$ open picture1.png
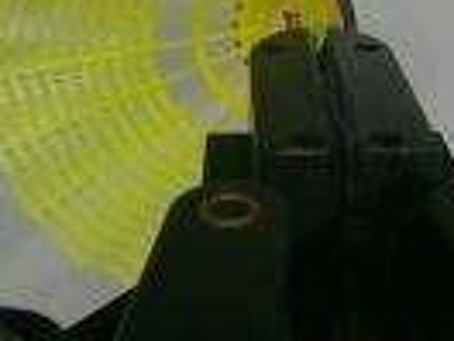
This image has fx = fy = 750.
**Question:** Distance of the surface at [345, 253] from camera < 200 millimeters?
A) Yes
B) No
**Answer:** A)

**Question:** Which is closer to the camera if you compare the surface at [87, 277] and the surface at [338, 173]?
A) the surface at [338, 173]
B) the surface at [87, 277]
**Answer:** A)

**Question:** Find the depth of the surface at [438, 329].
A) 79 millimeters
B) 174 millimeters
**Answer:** A)

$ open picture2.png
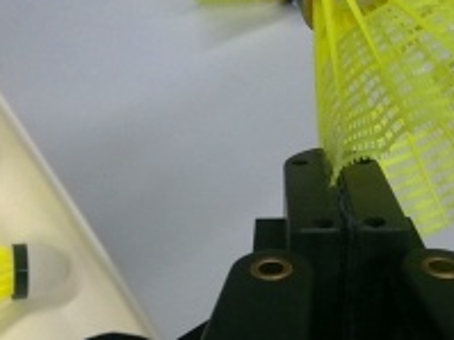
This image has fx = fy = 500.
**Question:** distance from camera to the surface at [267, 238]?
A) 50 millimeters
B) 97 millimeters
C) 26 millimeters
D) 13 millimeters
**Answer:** B)

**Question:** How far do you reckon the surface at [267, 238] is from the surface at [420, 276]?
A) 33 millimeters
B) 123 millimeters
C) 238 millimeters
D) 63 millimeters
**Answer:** A)

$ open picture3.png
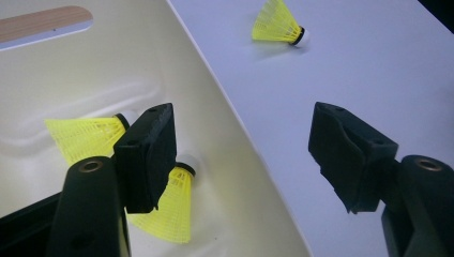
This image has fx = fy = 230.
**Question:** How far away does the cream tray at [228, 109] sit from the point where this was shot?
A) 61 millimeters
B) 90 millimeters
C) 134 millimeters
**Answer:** C)

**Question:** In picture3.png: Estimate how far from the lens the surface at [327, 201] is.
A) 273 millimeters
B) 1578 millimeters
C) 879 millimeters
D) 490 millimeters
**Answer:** A)

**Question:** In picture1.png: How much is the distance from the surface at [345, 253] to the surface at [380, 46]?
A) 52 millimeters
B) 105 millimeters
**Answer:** A)

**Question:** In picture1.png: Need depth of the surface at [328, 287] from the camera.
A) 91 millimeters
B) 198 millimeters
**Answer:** A)

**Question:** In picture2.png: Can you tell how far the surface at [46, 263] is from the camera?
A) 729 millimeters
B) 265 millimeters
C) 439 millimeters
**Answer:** B)

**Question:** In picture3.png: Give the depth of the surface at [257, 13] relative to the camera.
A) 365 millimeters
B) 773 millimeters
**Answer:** A)

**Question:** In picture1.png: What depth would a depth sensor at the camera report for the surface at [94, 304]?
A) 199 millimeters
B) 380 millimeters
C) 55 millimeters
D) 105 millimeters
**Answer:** A)

